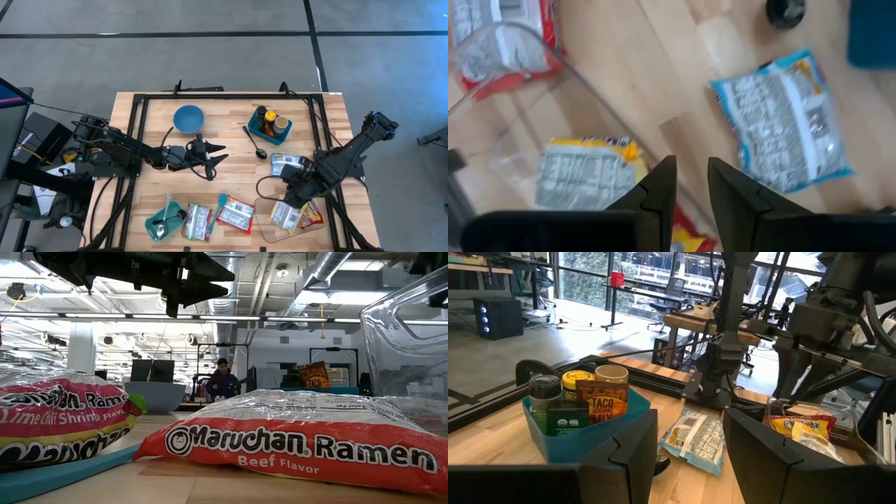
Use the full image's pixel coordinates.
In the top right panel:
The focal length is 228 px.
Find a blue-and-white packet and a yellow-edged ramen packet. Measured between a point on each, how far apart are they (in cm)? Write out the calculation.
Blue-and-white packet: pixel (784, 129), depth: about 21.6 cm
Yellow-edged ramen packet: pixel (584, 171), depth: about 18.0 cm
Difference in the image plane: about 17.9 cm
Depth difference = 21.6 - 18.0 = 3.6 cm
Distance = sqrt(difference in the image plane^2 + depth difference^2) = sqrt(17.9^2 + 3.6^2) = 18.3 cm
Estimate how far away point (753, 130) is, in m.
0.220
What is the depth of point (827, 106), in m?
0.224
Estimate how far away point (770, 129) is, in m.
0.217
